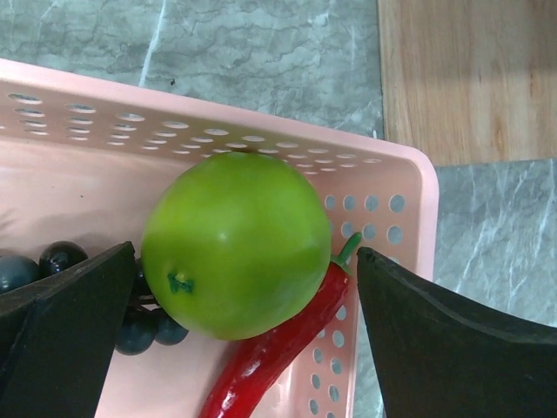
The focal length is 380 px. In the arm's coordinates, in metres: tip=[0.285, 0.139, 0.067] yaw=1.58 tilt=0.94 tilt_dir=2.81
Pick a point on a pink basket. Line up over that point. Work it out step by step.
Pink basket: pixel (36, 148)
Going straight down, the gripper lands at: (242, 254)
Error right in the image ≈ -0.077 m
Error up in the image ≈ 0.045 m
Image right, in the arm's axes = (cos(yaw), sin(yaw)) = (cos(1.58), sin(1.58)) = (-0.009, 1.000)
Image up, in the arm's axes = (-sin(yaw), cos(yaw)) = (-1.000, -0.009)
Move = error right × image right + error up × image up = -0.077 × (-0.009, 1.000) + 0.045 × (-1.000, -0.009) = (-0.044, -0.077) m
Target = tip + move = (0.285, 0.139) + (-0.044, -0.077) = (0.241, 0.062) m
Distance to move = √((-0.044)² + (-0.077)²) = 0.089 m
Lined up before moving (within 0.02 m)? 0.089 ≥ 0.02, so no
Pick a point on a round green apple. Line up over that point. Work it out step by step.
Round green apple: pixel (236, 248)
Going straight down, the gripper lands at: (242, 254)
Error right in the image ≈ -0.010 m
Error up in the image ≈ 0.005 m
Image right, in the arm's axes = (cos(yaw), sin(yaw)) = (cos(1.58), sin(1.58)) = (-0.009, 1.000)
Image up, in the arm's axes = (-sin(yaw), cos(yaw)) = (-1.000, -0.009)
Move = error right × image right + error up × image up = -0.010 × (-0.009, 1.000) + 0.005 × (-1.000, -0.009) = (-0.005, -0.010) m
Target = tip + move = (0.285, 0.139) + (-0.005, -0.010) = (0.280, 0.129) m
Distance to move = √((-0.005)² + (-0.010)²) = 0.011 m
Lined up before moving (within 0.02 m)? 0.011 < 0.02, so yes
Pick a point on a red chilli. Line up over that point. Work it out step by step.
Red chilli: pixel (265, 354)
Going straight down, the gripper lands at: (242, 254)
Error right in the image ≈ 0.027 m
Error up in the image ≈ -0.058 m
Image right, in the arm's axes = (cos(yaw), sin(yaw)) = (cos(1.58), sin(1.58)) = (-0.009, 1.000)
Image up, in the arm's axes = (-sin(yaw), cos(yaw)) = (-1.000, -0.009)
Move = error right × image right + error up × image up = 0.027 × (-0.009, 1.000) + (-0.058) × (-1.000, -0.009) = (0.058, 0.028) m
Target = tip + move = (0.285, 0.139) + (0.058, 0.028) = (0.343, 0.167) m
Distance to move = √(0.058² + 0.028²) = 0.064 m
Lined up before moving (within 0.02 m)? 0.064 ≥ 0.02, so no
